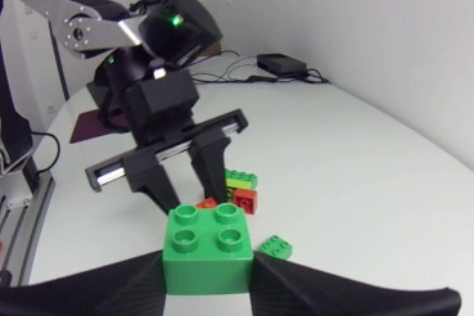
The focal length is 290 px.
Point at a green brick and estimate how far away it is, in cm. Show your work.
Position in the image: (207, 247)
Edges: (163, 250), (250, 248)
Apparent size = √((250 - 163)² + (250 - 248)²) = 87 px
Real size ≈ 3.1 cm
Distance = focal length · real size / apparent size = 290 · 3.1 / 87 = 10.3 cm
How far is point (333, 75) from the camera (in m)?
0.959
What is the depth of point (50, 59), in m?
2.366
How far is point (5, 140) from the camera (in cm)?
38.5
